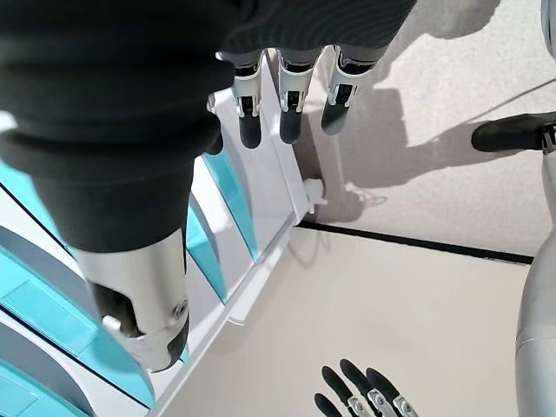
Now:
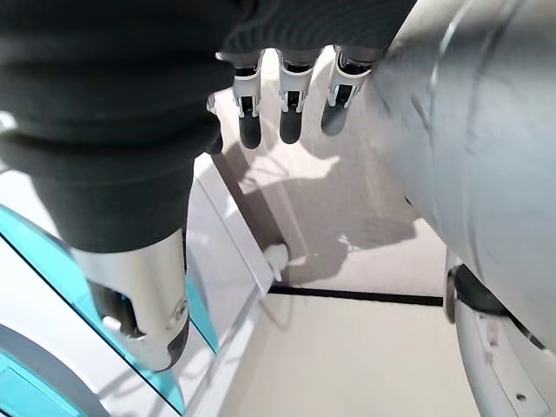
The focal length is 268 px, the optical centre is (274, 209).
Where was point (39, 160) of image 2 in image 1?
on the gripper
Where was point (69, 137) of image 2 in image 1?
on the gripper
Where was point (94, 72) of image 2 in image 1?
on the gripper
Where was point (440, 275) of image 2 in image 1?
[479, 228]
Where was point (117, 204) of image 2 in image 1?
on the gripper
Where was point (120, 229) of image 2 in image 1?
on the gripper
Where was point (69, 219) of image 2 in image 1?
on the gripper
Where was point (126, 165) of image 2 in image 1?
on the gripper
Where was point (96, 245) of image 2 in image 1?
on the gripper
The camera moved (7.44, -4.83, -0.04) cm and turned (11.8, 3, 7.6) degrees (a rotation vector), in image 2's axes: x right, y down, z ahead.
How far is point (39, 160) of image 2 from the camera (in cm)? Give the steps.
Same point in image 1: it moves with the camera, so can't triangulate
Depth by eye: about 4.2 cm
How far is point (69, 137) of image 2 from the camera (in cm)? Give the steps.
Same point in image 1: it moves with the camera, so can't triangulate
Depth by eye: about 4.2 cm
